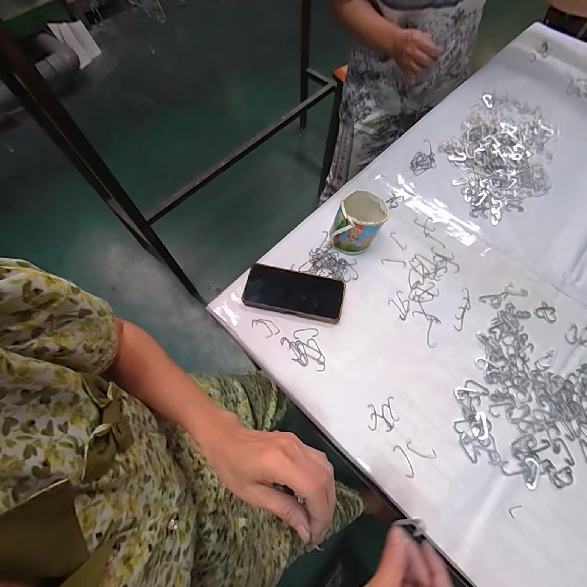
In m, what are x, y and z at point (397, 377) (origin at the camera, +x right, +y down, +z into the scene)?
(0.162, 0.130, 0.461)

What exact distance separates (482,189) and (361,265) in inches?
12.76

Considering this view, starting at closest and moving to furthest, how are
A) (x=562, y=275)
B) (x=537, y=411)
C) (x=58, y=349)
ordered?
1. (x=58, y=349)
2. (x=537, y=411)
3. (x=562, y=275)

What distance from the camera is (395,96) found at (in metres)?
0.859

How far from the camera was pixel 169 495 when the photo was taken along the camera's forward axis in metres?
0.310

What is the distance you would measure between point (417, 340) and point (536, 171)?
0.494m

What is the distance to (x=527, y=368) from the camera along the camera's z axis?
1.528ft

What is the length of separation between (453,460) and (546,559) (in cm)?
14.3

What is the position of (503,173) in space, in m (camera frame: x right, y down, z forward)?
(0.449, -0.258, 0.637)

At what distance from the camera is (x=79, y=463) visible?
21.8 centimetres

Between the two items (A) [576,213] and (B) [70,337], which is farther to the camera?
(A) [576,213]

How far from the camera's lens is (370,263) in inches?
21.65

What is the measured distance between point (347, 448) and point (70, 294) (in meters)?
0.379

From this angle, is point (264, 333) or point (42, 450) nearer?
point (42, 450)

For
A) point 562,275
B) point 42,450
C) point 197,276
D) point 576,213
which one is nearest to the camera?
point 42,450

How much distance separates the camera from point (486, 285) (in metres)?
0.529

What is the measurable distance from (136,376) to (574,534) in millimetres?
586

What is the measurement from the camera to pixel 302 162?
1850 millimetres

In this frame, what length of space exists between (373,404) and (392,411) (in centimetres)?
2.9

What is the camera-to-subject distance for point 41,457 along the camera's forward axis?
0.197 metres

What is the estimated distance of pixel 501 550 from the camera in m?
0.373

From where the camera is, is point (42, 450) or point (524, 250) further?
point (524, 250)

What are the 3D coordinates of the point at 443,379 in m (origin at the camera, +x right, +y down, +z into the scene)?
(0.232, 0.134, 0.462)
